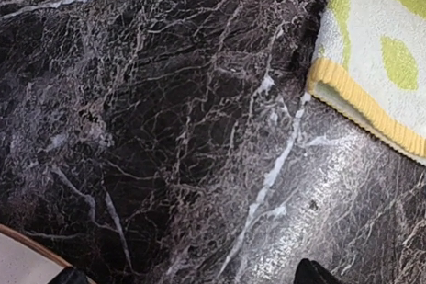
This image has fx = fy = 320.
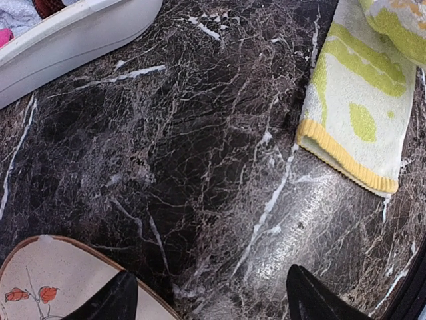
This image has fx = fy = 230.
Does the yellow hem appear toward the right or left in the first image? right
